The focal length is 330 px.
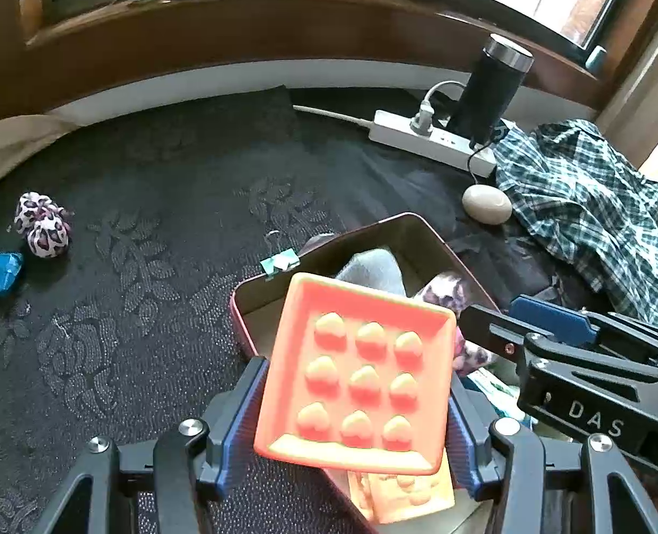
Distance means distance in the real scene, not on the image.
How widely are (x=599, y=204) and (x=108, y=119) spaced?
784mm

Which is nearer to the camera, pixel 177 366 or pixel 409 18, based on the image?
pixel 177 366

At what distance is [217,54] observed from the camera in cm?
37.8

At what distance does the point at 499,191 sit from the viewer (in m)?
0.376

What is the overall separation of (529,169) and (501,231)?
6.40 inches

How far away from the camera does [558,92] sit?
0.697 m

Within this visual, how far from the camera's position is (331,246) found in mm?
251

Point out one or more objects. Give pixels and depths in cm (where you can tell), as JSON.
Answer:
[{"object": "red-rimmed tin box", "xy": [401, 225], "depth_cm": 28.5}, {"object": "leopard-print ball", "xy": [43, 225]}, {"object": "orange soft cube", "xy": [358, 373], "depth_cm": 8.6}]

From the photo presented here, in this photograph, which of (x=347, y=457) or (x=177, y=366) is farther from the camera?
(x=177, y=366)

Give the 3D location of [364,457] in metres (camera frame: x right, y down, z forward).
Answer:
(0.009, 0.051, 0.079)

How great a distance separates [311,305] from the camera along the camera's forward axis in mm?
91

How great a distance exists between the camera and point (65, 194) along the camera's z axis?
11.51 inches

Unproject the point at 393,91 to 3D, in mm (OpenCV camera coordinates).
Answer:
(111, -314, 529)

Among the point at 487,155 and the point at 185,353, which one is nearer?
the point at 185,353

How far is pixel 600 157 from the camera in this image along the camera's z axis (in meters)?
0.546

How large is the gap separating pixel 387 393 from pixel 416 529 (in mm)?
202

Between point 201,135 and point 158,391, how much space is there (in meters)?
0.304

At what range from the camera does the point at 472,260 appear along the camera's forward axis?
1.143 feet
